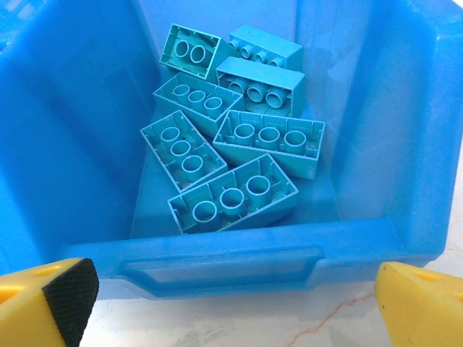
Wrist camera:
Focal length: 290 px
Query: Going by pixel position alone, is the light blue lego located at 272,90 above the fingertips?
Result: Yes.
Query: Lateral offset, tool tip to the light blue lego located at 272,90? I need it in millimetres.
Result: Right by 27 millimetres.
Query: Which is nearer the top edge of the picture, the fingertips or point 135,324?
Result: The fingertips.
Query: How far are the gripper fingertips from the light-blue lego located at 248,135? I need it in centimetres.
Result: 11.1 centimetres.
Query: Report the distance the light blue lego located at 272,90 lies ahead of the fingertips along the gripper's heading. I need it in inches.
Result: 5.4 inches.
